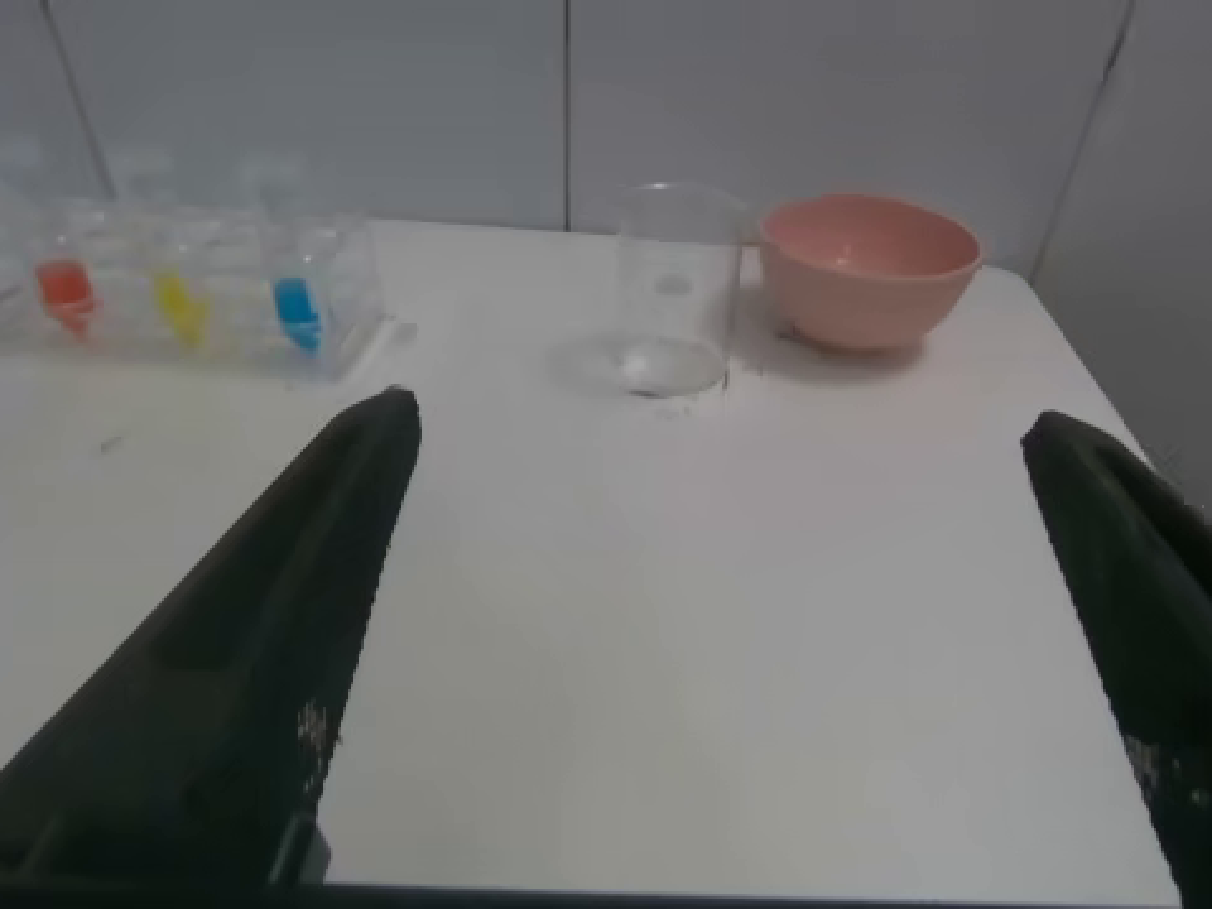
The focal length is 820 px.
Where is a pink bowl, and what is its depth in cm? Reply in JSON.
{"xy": [902, 251], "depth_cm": 59.2}
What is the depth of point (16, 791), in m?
0.063
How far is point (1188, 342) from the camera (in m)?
0.719
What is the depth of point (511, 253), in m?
0.657
